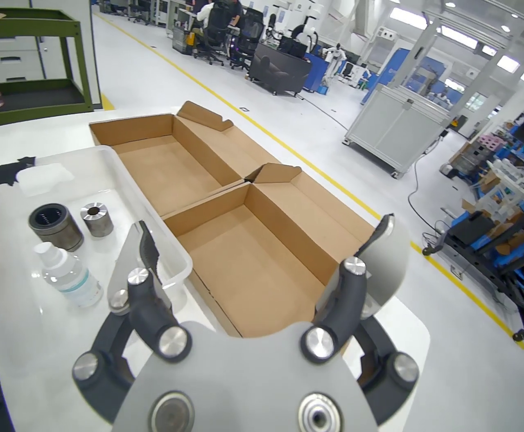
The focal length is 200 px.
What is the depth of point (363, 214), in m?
1.76
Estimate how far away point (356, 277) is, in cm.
8.0
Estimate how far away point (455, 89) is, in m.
2.45
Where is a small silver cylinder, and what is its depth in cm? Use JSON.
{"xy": [95, 215], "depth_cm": 31.7}
